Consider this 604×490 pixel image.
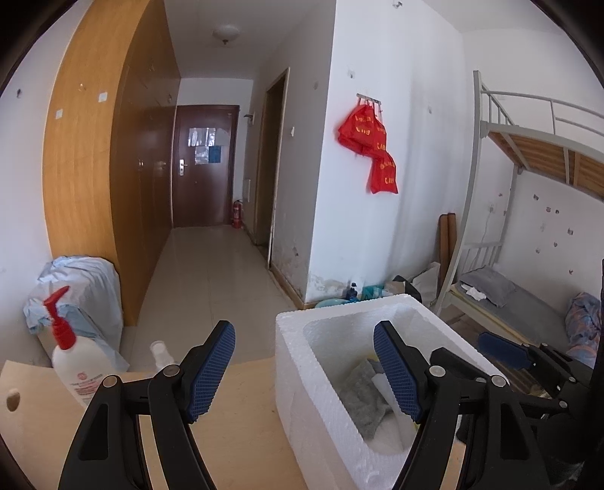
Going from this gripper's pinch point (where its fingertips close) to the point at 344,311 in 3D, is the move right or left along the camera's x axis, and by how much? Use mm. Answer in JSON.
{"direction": "right", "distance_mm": 42}

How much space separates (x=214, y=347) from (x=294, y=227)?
1.671 m

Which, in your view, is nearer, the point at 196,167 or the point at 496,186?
the point at 496,186

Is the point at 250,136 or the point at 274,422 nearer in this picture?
the point at 274,422

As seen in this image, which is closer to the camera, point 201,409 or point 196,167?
point 201,409

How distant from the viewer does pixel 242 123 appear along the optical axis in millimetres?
3160

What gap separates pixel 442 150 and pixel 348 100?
1.056 m

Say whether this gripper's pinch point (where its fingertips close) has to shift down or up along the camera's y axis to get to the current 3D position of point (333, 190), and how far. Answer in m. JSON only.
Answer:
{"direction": "up", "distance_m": 0.484}

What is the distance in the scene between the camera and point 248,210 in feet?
10.543

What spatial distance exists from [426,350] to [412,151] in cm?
175.5

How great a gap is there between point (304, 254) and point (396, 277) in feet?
2.760

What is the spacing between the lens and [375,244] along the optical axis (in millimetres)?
1718

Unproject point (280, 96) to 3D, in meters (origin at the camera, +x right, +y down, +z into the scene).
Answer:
(-0.258, -1.835, 2.079)

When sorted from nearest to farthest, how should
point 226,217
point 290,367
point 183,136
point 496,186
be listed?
point 290,367
point 496,186
point 183,136
point 226,217

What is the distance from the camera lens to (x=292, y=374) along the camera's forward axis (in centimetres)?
17.4

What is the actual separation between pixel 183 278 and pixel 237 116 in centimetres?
272.0

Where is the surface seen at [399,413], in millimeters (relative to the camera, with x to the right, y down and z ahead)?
(101, 160, 191)

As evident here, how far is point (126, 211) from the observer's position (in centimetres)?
125.3

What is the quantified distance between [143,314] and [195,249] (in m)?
1.383

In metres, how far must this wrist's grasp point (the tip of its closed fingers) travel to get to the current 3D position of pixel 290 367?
0.068

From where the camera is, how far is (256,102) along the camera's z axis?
8.715ft

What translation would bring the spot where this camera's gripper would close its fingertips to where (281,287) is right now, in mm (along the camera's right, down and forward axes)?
(-199, 188, 1913)

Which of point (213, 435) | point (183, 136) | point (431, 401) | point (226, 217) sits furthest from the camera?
point (226, 217)

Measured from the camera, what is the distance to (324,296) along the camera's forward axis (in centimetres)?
172.1

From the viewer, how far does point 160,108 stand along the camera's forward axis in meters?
1.763

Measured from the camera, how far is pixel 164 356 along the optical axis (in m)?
0.197

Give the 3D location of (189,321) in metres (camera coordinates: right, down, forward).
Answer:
(-0.810, 0.420, 1.474)
